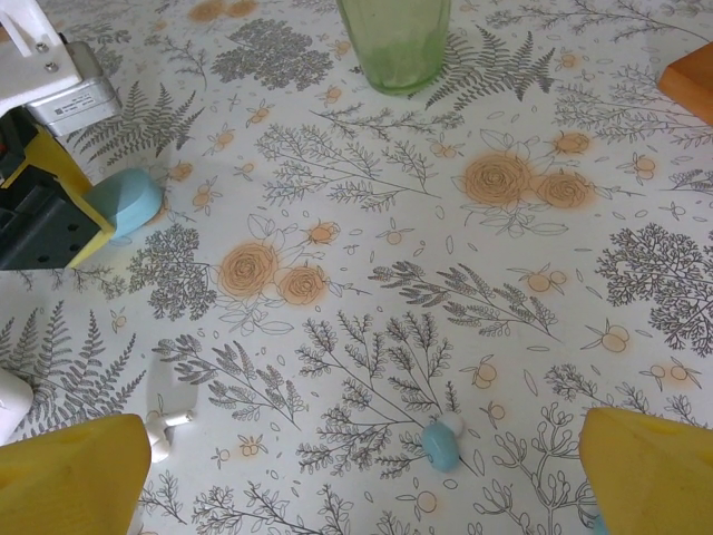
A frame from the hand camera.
Input: Point (x=89, y=201) closer than 20 cm to the lens? True or false?
Output: false
Input: What depth does the camera see the bench at (x=524, y=369) at?
Output: Approximately 22.4 cm.
Input: Range to point (x=579, y=415)?
Output: 20.9 cm or so.
